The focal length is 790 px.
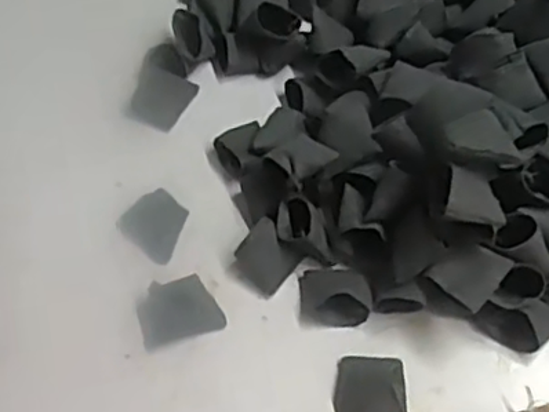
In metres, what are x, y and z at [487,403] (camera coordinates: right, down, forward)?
(0.118, 0.109, 0.436)

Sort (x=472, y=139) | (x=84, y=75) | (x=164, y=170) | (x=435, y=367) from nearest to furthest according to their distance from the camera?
(x=472, y=139) → (x=435, y=367) → (x=164, y=170) → (x=84, y=75)

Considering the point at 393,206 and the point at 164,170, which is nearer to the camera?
the point at 393,206

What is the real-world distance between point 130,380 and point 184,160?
0.528 feet

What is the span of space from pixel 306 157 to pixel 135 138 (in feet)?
0.475

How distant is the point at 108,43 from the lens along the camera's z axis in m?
0.627

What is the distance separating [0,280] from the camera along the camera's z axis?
501mm

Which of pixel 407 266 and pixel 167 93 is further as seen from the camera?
pixel 167 93

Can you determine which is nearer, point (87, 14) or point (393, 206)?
point (393, 206)

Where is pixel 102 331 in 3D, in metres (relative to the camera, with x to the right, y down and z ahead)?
(-0.103, 0.075, 0.477)

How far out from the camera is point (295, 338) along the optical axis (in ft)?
1.537

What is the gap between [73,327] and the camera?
0.480 m

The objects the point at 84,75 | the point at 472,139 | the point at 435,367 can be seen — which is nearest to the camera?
the point at 472,139

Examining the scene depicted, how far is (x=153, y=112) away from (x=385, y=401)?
0.270 metres

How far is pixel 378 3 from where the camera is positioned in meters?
0.578

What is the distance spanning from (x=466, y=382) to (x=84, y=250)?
0.250 metres

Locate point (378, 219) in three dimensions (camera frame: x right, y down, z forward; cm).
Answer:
(6.1, 0.8, 46.1)

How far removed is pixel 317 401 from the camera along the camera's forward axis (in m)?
0.445

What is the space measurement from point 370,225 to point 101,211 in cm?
18.5

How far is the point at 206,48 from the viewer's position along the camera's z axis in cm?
59.2

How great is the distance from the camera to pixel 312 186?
0.504m

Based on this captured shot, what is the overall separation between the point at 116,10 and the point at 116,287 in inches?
10.50

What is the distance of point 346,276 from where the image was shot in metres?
0.482
